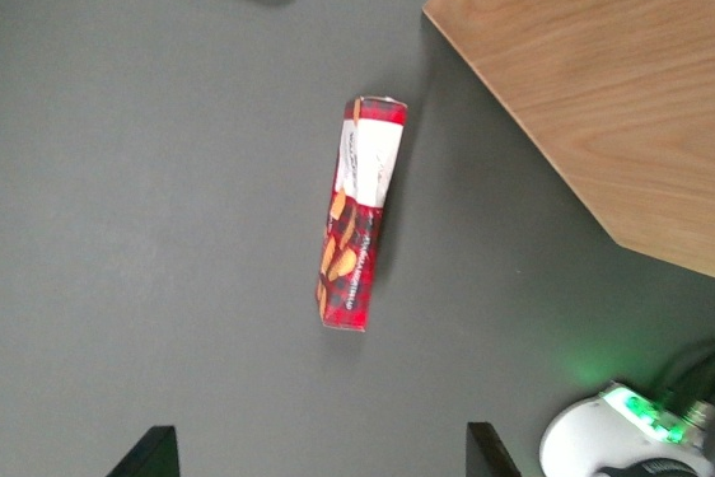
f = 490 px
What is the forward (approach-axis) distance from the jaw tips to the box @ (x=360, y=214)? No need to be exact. Close to 11 inches.
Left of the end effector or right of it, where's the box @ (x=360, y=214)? Pretty sure it's right.
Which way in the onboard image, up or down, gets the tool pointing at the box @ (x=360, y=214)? It's up.
